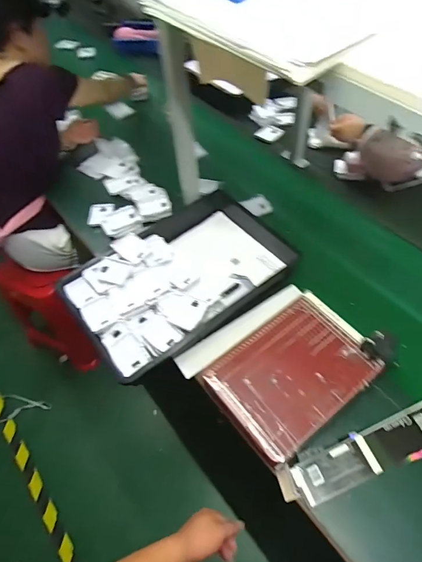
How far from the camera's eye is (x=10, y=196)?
125.7 cm

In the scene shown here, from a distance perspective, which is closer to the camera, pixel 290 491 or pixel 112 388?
pixel 290 491

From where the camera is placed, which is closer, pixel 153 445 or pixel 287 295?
pixel 287 295

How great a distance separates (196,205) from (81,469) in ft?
3.831

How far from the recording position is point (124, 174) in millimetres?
1274

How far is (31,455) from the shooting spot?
4.876 feet

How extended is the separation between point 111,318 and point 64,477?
939 millimetres

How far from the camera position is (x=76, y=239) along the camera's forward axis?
4.269 ft

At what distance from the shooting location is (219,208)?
1.143 m

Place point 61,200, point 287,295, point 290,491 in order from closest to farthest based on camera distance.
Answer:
point 290,491 < point 287,295 < point 61,200

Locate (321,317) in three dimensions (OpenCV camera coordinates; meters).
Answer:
(0.267, 0.090, 0.852)

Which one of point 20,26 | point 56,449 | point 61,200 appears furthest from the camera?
point 56,449

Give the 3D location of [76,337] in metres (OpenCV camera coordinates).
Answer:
(-0.625, 0.271, 1.711)

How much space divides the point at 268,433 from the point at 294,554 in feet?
2.720

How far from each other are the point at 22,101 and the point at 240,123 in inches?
29.14

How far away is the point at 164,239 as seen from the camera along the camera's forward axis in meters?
1.050

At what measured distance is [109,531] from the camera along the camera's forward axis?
1292 mm

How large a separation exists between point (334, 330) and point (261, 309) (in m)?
0.193

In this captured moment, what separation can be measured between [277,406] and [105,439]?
3.507 ft

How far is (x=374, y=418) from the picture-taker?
0.745m

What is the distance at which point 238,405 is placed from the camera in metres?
0.748

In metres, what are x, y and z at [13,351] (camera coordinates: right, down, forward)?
(-0.916, 0.334, 1.706)

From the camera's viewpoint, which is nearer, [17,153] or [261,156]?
[17,153]
